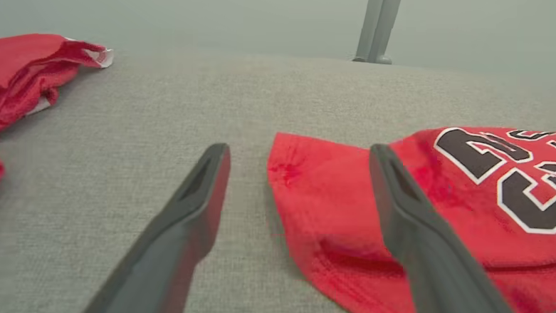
Q1. In three-dimensional space, how far apart are point (539,150) and point (100,134)? Reply in plain English.
A1. Roughly 33.8 cm in a straight line.

Q2. In three-dimensional space, how far apart are point (348,80) and point (179,147)? Reply in plain English.
A2. Roughly 21.3 cm in a straight line.

Q3. In three-dimensional space, how far apart are point (102,264) and point (549,170)? Reply in plain English.
A3. Roughly 28.9 cm in a straight line.

Q4. Find which of point (102,264) and point (539,150) lies farther from the camera. Reply in plain English.
A4. Farther: point (539,150)

Q5. What's the depth to point (179,147)? Reply in plain English.
A5. Depth: 27.2 cm.

